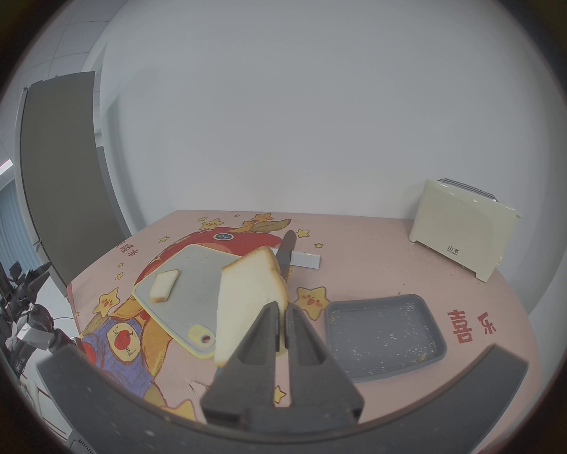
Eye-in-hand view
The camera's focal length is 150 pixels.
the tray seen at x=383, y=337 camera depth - 5.8 in
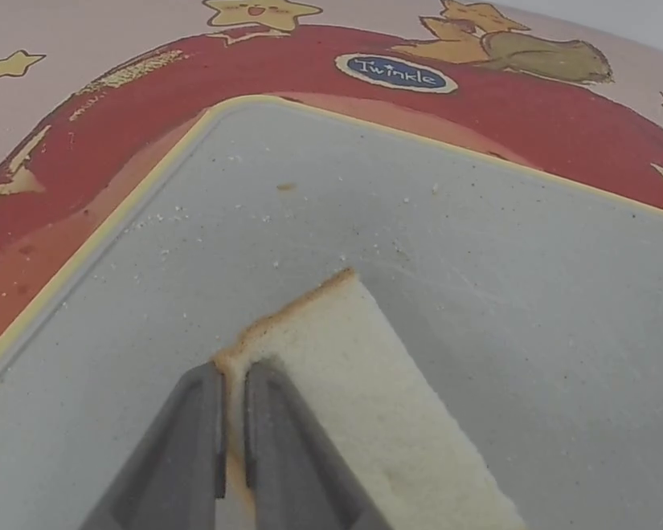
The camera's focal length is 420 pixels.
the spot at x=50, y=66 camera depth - 7.0 in
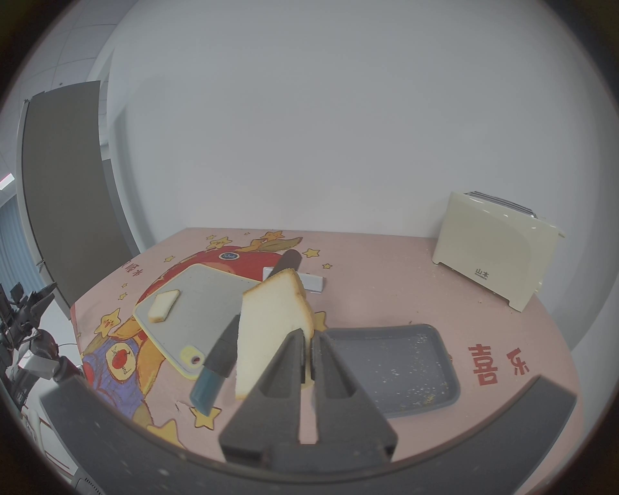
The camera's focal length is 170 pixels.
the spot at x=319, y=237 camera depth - 18.7 in
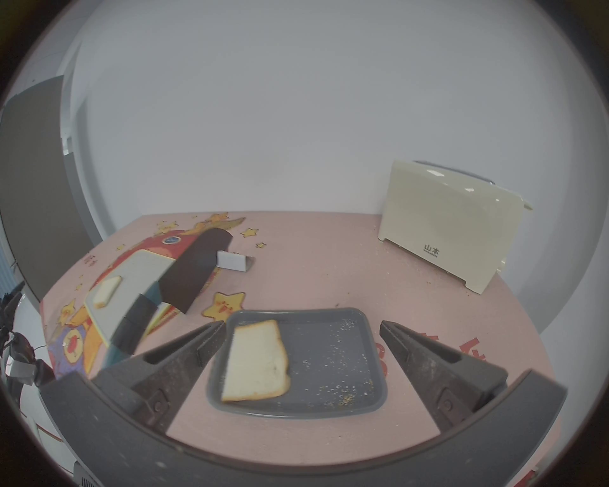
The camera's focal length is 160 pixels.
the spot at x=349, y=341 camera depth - 6.1 in
